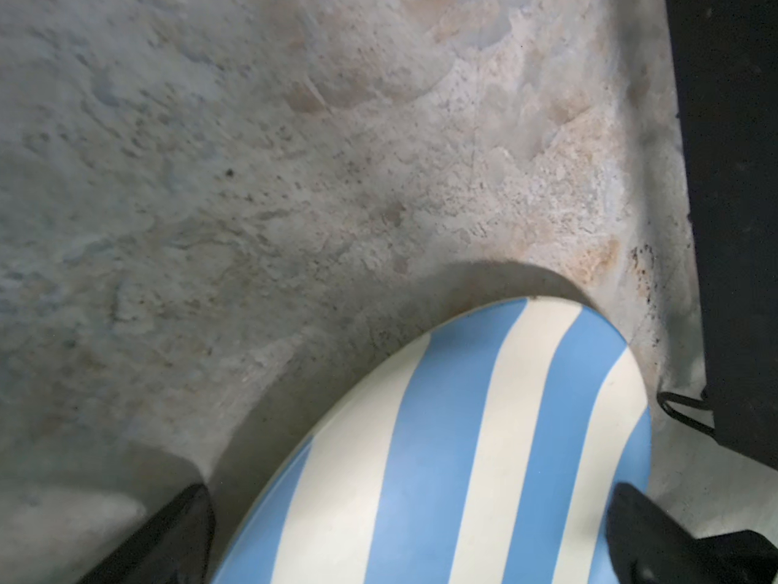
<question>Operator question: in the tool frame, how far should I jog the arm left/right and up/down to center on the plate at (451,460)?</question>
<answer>1.5 cm right and 2.3 cm down</answer>
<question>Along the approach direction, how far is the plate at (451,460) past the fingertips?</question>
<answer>about 3.0 cm</answer>
